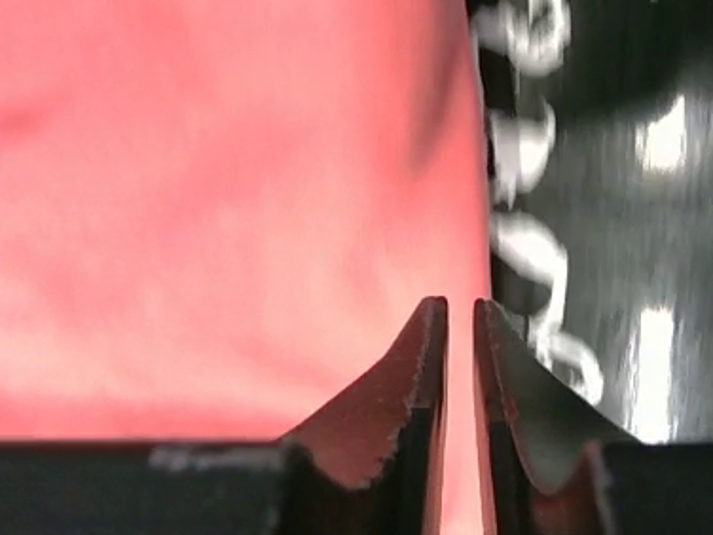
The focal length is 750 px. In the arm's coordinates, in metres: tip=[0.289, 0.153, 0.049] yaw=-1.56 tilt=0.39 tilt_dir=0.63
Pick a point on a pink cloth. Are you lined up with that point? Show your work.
Pink cloth: pixel (169, 145)
Where the gripper would land: (496, 218)
Gap right in the image ≈ -0.076 m
Gap up in the image ≈ 0.019 m
Image right, in the arm's axes = (cos(yaw), sin(yaw)) = (cos(-1.56), sin(-1.56)) = (0.011, -1.000)
Image up, in the arm's axes = (-sin(yaw), cos(yaw)) = (1.000, 0.011)
Move = gap right × image right + gap up × image up = -0.076 × (0.011, -1.000) + 0.019 × (1.000, 0.011) = (0.018, 0.076) m
Target = tip + move = (0.289, 0.153) + (0.018, 0.076) = (0.307, 0.229) m
Distance to move = √(0.018² + 0.076²) = 0.078 m
Lined up (within 0.02 m)? 0.078 ≥ 0.02, so no
